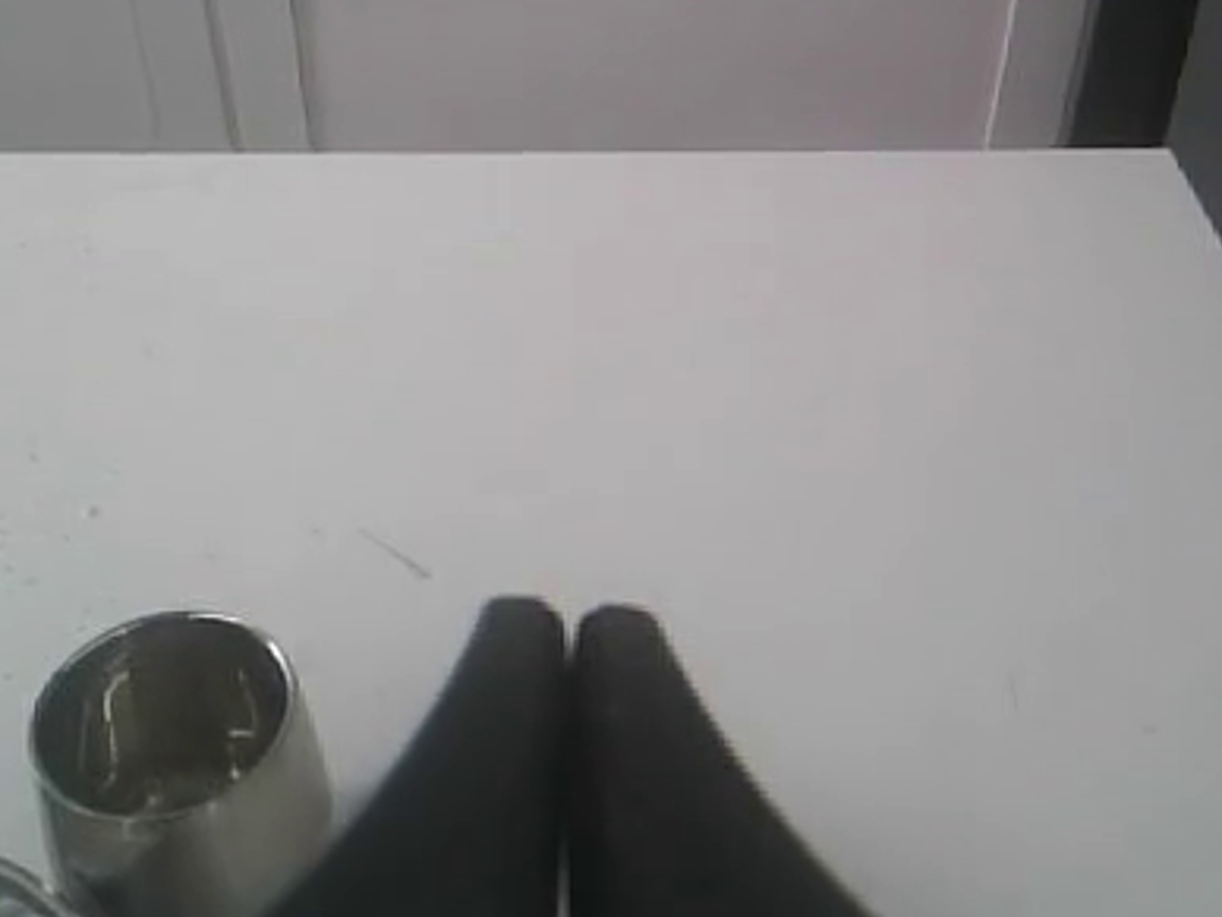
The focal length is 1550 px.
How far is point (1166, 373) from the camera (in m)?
0.624
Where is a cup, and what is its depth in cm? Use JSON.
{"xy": [171, 732], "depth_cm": 46.7}
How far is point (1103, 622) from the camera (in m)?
0.526
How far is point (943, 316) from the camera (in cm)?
65.9
